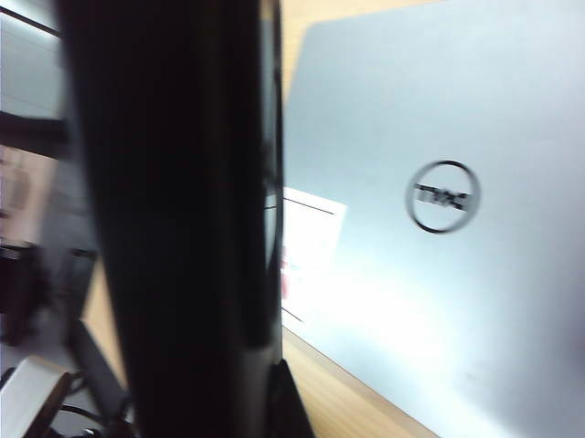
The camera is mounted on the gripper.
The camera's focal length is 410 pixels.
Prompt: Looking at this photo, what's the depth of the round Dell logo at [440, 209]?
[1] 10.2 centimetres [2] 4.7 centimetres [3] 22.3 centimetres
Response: [3] 22.3 centimetres

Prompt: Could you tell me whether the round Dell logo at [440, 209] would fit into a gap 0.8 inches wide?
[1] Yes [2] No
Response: [2] No

